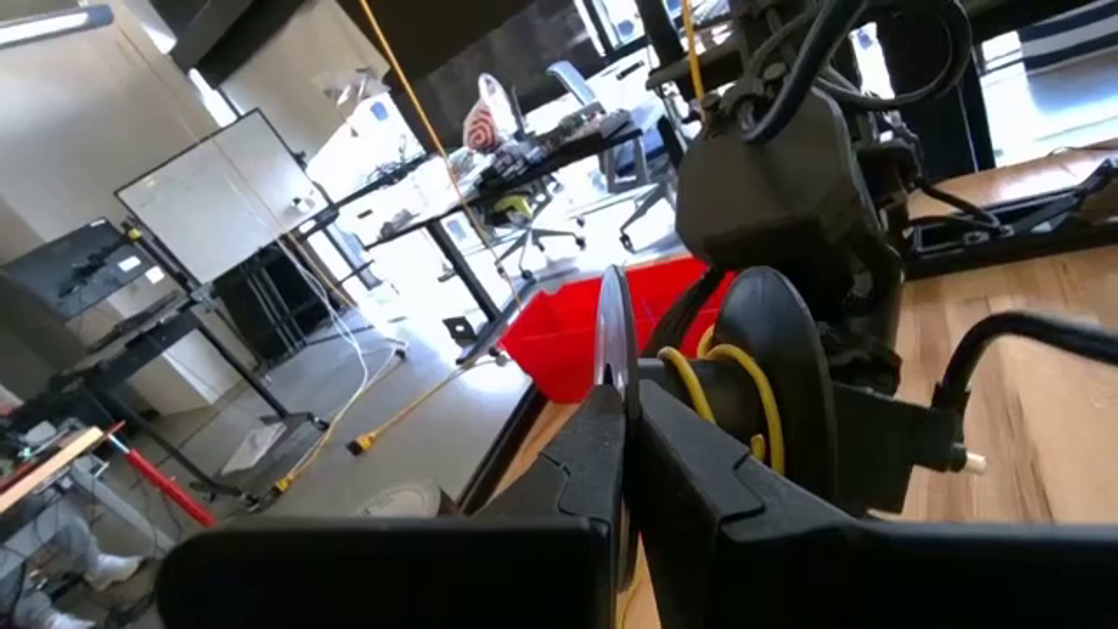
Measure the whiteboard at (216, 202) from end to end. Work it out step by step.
True size ≈ 95.7 cm
Opposite edges: (162, 238), (289, 155)
Size in pixels = √((289 - 162)² + (238 - 155)²) = 152 px
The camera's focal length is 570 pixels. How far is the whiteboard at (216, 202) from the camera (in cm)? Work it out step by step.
Depth = focal length × true size / size in pixels = 570 × 95.7 / 152 = 358.9 cm
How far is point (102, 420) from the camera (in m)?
2.714
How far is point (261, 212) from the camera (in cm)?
380.1
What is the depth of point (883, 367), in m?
0.215
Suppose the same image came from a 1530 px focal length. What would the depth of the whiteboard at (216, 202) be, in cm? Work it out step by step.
Depth = focal length × true size / size in pixels = 1530 × 95.7 / 152 = 963.3 cm
